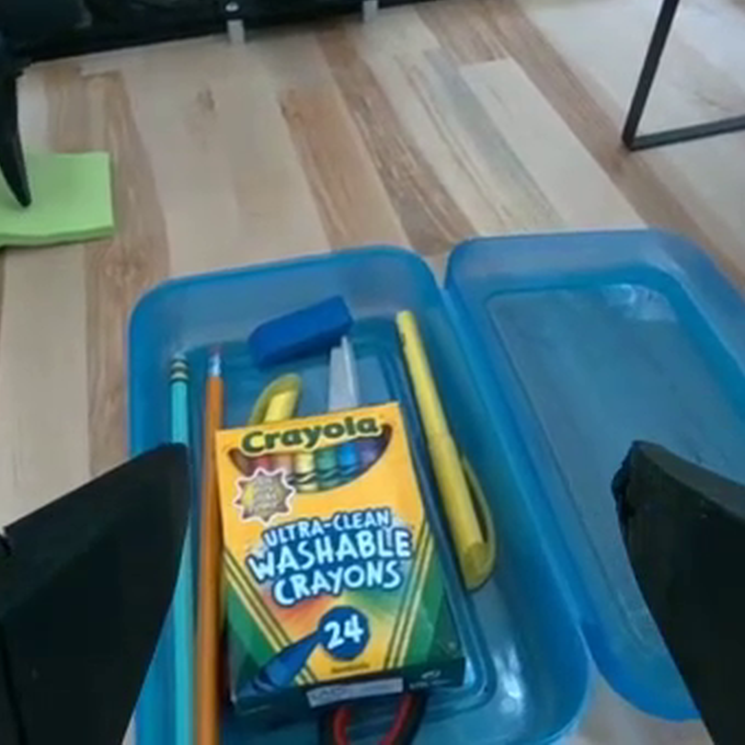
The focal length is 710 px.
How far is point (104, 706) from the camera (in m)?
0.076
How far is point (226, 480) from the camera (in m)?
0.257
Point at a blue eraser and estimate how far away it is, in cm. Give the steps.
Location: (305, 331)
Edge pixels: (253, 353), (349, 316)
Apparent size = √((349 - 253)² + (353 - 316)²) = 103 px
Real size ≈ 5.0 cm
Distance = focal length · real size / apparent size = 710 · 5.0 / 103 = 34.5 cm
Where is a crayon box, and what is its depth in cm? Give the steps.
Location: (340, 623)
Edge pixels: (306, 419), (352, 698)
Apparent size = √((352 - 306)² + (698 - 419)²) = 283 px
Real size ≈ 9.8 cm
Distance = focal length · real size / apparent size = 710 · 9.8 / 283 = 24.6 cm
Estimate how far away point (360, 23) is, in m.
0.574
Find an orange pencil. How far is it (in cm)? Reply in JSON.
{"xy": [209, 579], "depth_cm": 25.8}
